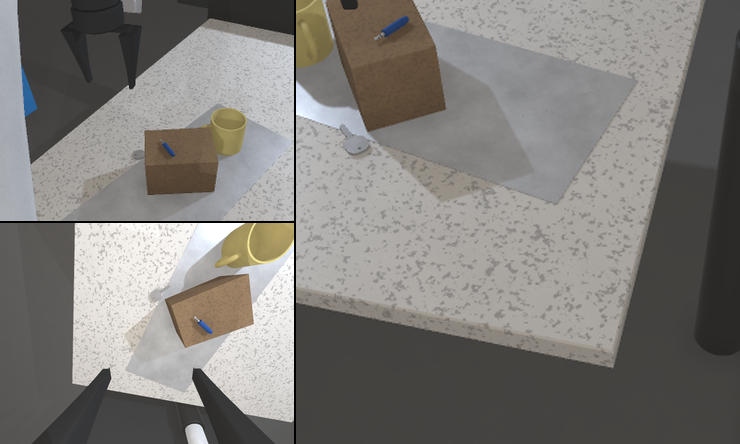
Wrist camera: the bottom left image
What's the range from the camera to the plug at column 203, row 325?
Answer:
0.236 m
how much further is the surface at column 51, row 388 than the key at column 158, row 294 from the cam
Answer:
0.916 m
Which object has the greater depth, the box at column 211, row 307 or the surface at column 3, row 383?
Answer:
The surface at column 3, row 383
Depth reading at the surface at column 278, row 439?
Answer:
1.513 m
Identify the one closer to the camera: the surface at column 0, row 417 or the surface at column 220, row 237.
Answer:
The surface at column 220, row 237
